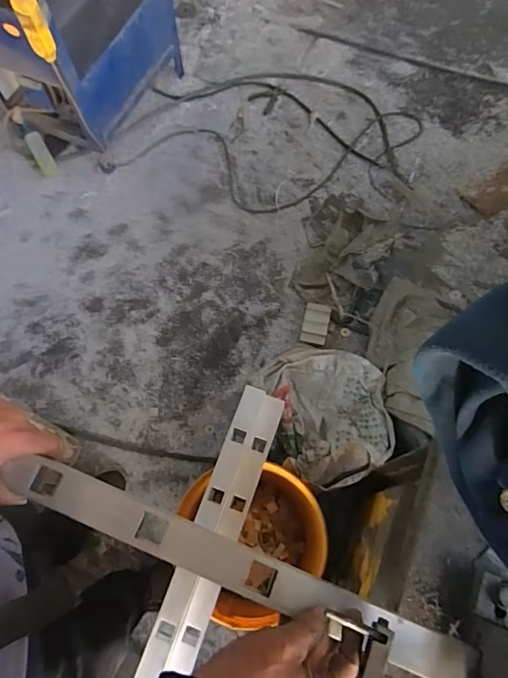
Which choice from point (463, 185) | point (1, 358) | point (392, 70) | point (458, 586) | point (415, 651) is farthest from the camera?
point (392, 70)

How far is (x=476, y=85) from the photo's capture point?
1654 millimetres

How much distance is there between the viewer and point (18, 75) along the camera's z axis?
1.330 metres

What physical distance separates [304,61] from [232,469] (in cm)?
151.7

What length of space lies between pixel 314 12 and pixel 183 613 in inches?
77.53

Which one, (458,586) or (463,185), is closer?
(458,586)

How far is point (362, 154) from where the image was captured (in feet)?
5.140

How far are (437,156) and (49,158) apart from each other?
1.282m

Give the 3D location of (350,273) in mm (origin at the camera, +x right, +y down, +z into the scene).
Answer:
(282, -190, 1380)

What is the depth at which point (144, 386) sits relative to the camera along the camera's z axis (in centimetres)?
130.1

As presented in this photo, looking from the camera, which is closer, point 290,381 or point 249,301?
point 290,381

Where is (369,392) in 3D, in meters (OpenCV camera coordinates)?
(0.271, 0.129, 1.097)

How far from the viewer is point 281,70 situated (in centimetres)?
168.9

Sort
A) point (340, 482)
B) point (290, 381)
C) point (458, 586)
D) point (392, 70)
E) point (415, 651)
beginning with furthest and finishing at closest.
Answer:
point (392, 70)
point (290, 381)
point (340, 482)
point (458, 586)
point (415, 651)

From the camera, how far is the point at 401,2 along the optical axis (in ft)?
5.780

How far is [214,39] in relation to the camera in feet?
5.674

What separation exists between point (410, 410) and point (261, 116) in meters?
1.155

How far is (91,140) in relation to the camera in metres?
1.428

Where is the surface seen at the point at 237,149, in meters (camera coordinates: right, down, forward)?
(-0.059, -0.635, 1.588)

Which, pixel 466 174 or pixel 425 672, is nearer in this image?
pixel 425 672

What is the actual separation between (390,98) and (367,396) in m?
1.127

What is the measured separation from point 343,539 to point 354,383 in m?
0.412

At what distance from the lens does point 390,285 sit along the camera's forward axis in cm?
129.6
